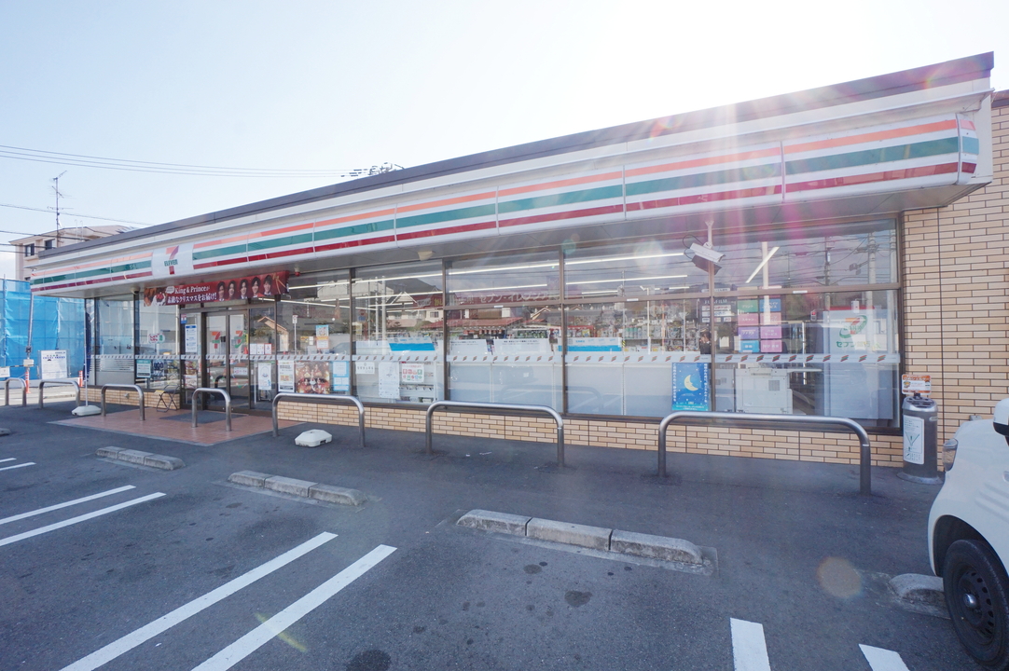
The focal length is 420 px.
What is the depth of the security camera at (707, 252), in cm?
468.9
